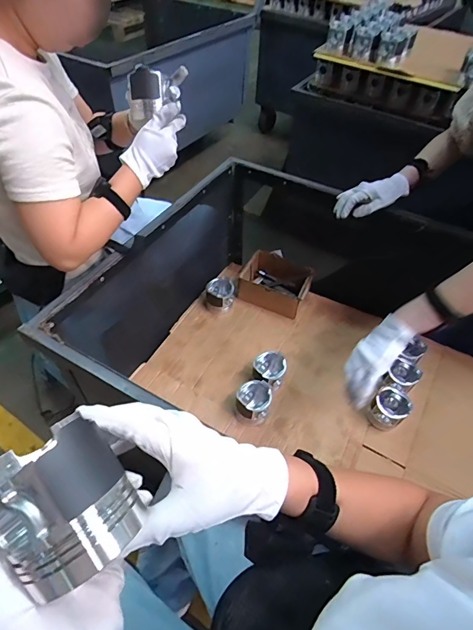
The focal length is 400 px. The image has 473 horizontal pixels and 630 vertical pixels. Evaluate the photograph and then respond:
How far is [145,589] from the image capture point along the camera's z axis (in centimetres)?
59.5

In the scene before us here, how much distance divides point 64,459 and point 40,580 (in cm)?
7.0

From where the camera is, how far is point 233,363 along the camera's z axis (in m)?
1.082

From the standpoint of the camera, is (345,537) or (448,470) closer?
(345,537)

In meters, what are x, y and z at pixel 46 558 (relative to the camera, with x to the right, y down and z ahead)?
(-0.115, 0.148, 0.243)

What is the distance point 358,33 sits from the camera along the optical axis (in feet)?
4.107

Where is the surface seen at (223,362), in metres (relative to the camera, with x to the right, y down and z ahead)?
(-0.035, 0.131, 1.091)

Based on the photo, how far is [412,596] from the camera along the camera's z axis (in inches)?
9.88

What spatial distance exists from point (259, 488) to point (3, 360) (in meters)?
1.430

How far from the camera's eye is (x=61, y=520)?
0.234 m

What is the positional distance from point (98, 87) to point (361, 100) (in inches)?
38.57

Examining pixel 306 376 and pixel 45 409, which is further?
pixel 45 409

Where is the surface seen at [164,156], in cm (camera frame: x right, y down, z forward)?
(-13.2, -29.0, 72.3)

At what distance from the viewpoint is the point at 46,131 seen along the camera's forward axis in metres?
0.599

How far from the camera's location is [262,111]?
234.6cm

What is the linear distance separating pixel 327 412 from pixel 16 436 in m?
0.909

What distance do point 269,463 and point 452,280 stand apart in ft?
1.881

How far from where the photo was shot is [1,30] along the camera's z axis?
59.4 centimetres

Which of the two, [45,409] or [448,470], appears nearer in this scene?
[448,470]

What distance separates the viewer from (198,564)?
59.3 cm

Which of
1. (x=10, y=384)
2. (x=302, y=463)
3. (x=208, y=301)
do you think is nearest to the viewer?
(x=302, y=463)

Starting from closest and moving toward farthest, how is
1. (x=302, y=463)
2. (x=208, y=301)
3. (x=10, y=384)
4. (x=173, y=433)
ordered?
1. (x=173, y=433)
2. (x=302, y=463)
3. (x=208, y=301)
4. (x=10, y=384)

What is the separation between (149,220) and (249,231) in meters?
0.724
